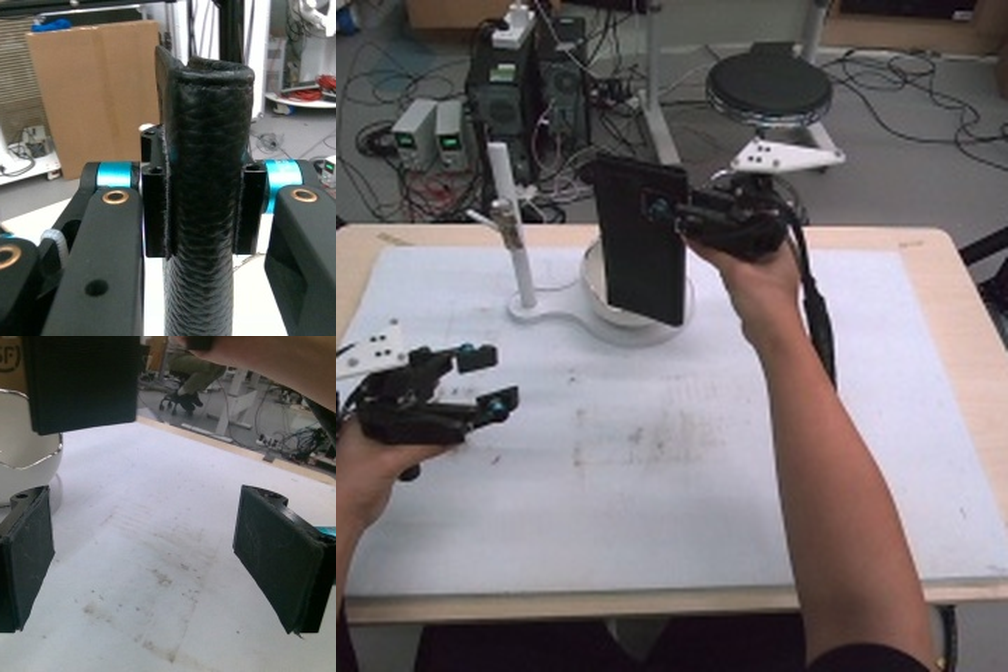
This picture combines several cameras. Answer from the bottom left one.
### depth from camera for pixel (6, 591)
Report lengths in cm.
6.9 centimeters

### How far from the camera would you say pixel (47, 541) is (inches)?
3.9 inches

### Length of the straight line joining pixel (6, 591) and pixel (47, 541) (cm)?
3.0 centimeters

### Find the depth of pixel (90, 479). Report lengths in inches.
15.9 inches

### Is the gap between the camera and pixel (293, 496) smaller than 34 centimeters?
nope

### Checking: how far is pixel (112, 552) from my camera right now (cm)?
29.1 centimeters

